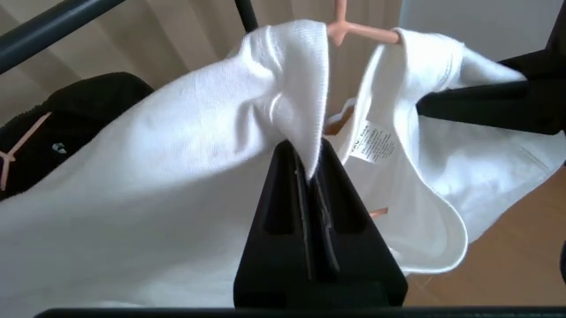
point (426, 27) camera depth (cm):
134
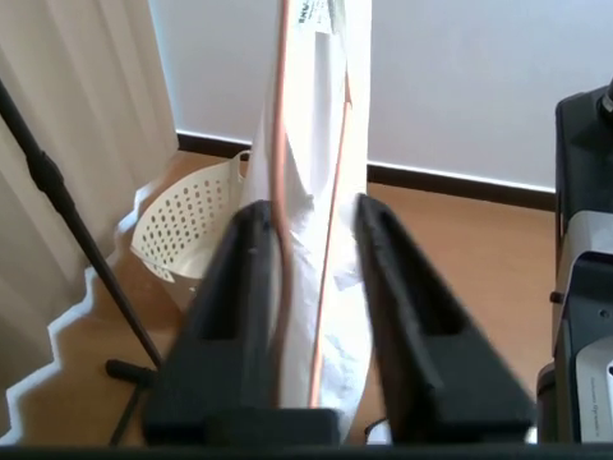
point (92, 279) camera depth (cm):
135
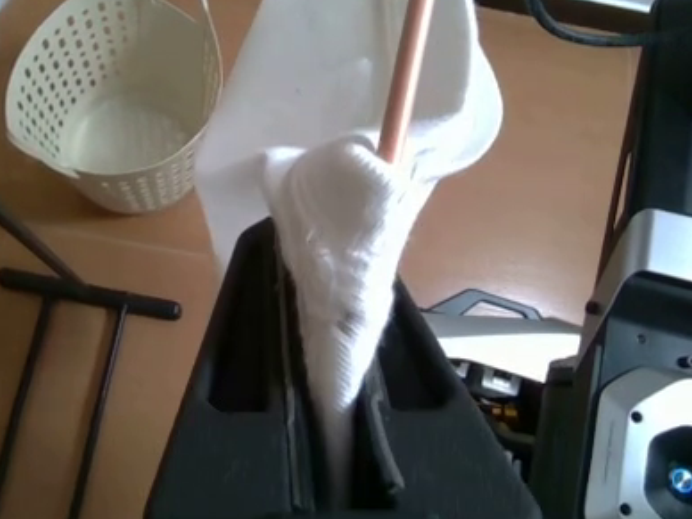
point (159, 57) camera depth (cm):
120
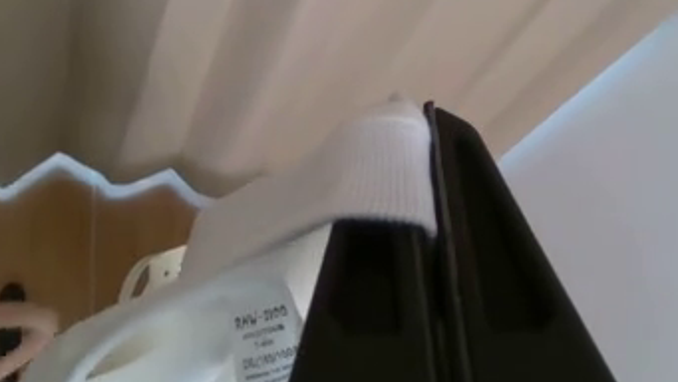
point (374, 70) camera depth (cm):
101
